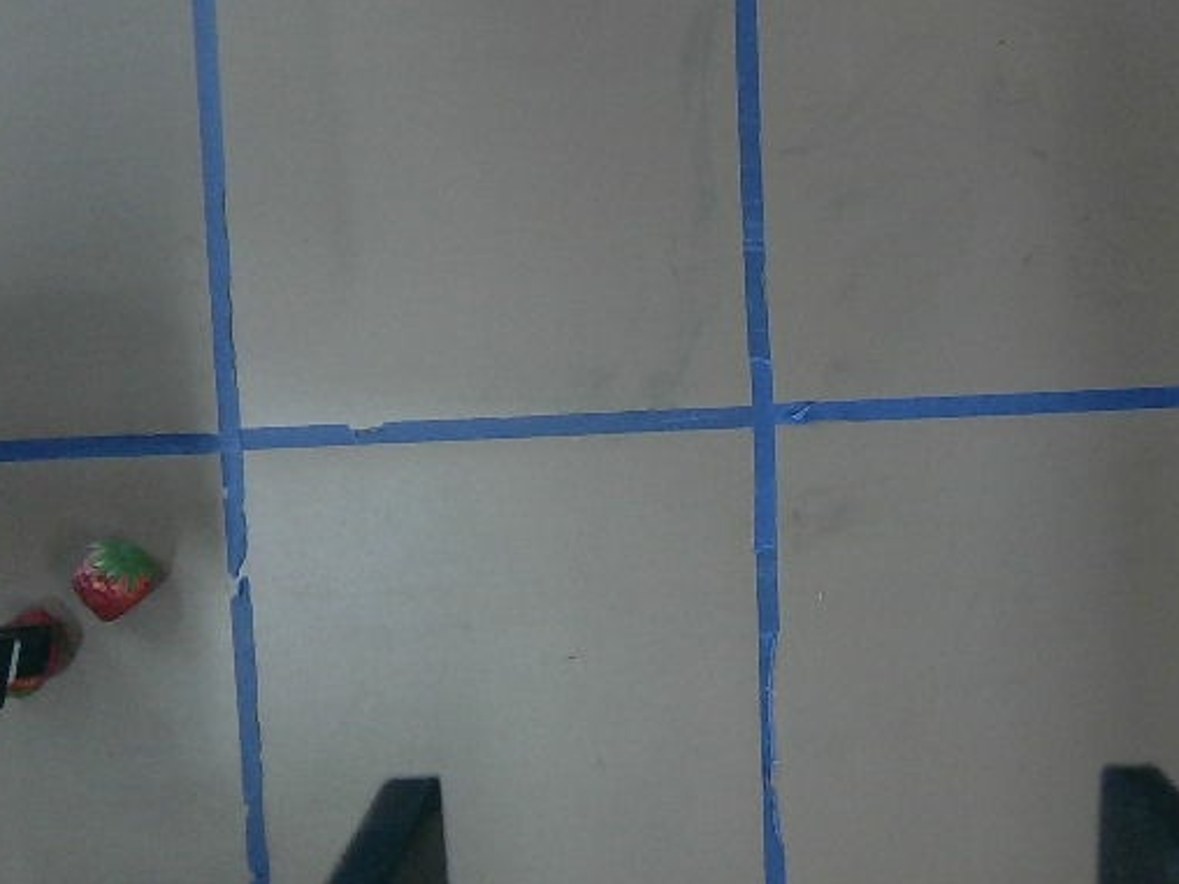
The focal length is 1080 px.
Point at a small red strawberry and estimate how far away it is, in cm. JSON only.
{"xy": [114, 574], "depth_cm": 46.8}
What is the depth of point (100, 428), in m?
0.489
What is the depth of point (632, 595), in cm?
49.9
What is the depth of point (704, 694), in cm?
50.2
